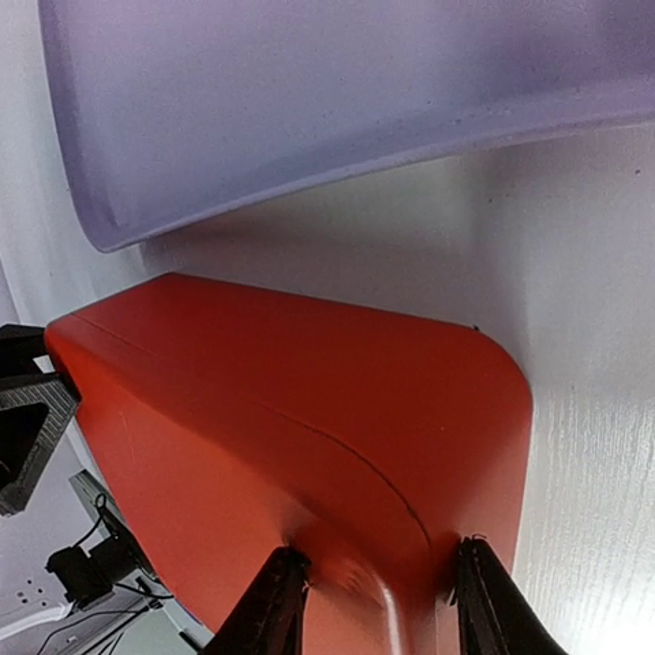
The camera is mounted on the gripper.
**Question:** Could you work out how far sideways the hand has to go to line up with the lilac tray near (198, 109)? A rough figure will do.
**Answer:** 60 mm left

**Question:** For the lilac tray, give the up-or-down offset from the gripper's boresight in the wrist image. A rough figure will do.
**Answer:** 93 mm up

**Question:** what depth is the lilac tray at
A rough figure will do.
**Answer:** 138 mm

